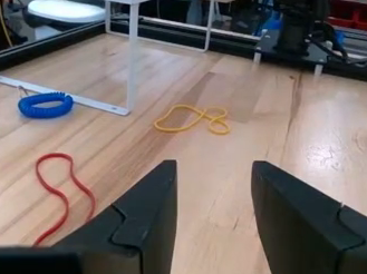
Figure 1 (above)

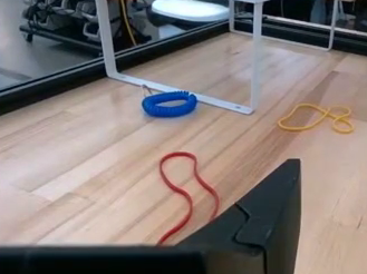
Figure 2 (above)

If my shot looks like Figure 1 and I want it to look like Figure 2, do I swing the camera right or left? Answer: left
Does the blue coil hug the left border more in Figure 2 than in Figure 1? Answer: no
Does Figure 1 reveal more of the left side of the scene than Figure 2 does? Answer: no
